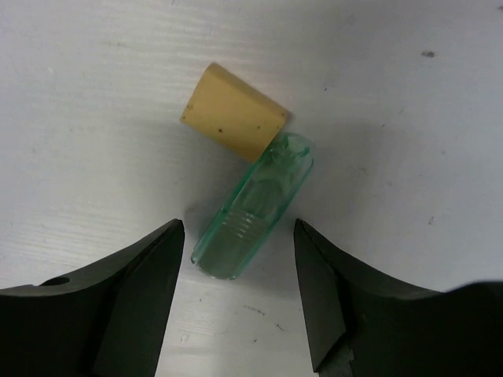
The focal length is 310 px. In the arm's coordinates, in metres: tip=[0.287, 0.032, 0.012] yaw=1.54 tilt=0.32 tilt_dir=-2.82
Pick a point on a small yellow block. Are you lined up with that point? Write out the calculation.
Small yellow block: at (224, 109)
Going straight down, the gripper lands at: (238, 227)
Gap right in the image ≈ -0.002 m
Gap up in the image ≈ 0.062 m
Image right, in the arm's axes = (cos(yaw), sin(yaw)) = (cos(1.54), sin(1.54)) = (0.031, 1.000)
Image up, in the arm's axes = (-sin(yaw), cos(yaw)) = (-1.000, 0.031)
Move = gap right · image right + gap up · image up = -0.002 · (0.031, 1.000) + 0.062 · (-1.000, 0.031) = (-0.062, 0.000) m
Target = tip + move = (0.287, 0.032) + (-0.062, 0.000) = (0.225, 0.032) m
Length of the move = √((-0.062)² + 0.000²) = 0.062 m
Lined up (within 0.02 m)? 0.062 ≥ 0.02, so no
